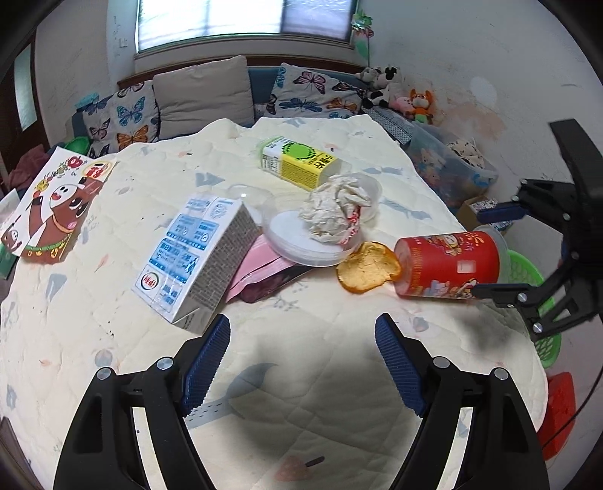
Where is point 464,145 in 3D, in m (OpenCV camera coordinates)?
(0.744, -0.505, 0.773)

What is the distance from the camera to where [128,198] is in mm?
273

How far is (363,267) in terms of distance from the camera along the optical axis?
22.1 cm

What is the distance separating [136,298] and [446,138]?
1379 millimetres

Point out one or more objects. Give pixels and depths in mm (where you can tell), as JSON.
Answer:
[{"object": "peel", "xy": [368, 271], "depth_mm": 219}, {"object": "basket", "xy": [528, 268]}, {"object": "quilt", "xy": [301, 377], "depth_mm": 164}]

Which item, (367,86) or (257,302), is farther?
(367,86)

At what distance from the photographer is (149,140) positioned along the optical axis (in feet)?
3.443

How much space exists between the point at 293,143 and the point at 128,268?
0.275 meters

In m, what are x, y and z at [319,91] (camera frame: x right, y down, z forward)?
(0.119, -1.039, 1.187)

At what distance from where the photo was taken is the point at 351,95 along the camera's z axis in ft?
4.071

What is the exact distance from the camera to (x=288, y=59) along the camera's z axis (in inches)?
51.35

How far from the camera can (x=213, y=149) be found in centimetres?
36.6

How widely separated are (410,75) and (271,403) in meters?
1.795

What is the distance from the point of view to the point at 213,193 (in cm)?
28.9

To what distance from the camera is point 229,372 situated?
160 millimetres

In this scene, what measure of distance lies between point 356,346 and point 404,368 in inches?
4.36

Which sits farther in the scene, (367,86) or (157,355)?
(367,86)

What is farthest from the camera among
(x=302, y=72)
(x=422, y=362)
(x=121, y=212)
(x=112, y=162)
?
(x=302, y=72)
